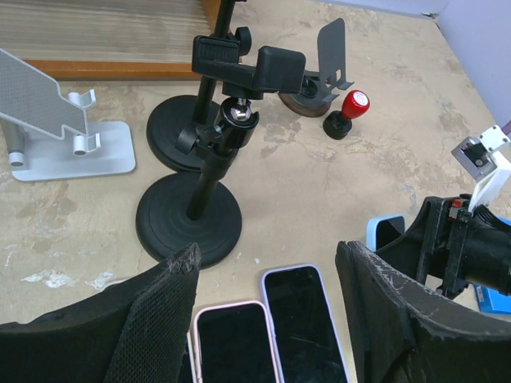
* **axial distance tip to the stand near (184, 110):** 28 cm.
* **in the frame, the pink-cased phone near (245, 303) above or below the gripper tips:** Below.
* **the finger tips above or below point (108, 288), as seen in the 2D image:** Above.
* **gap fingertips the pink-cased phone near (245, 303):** 24 cm.
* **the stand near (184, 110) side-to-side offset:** Left 13 cm.
